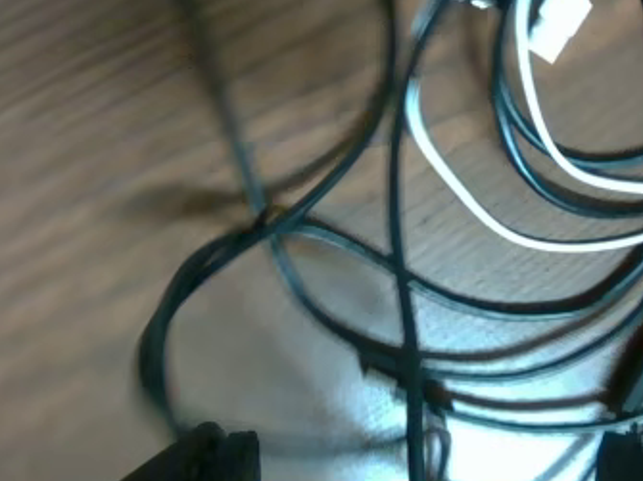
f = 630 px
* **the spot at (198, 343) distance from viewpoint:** 238 mm.
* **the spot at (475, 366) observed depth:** 237 mm.
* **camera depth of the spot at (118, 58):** 230 mm.
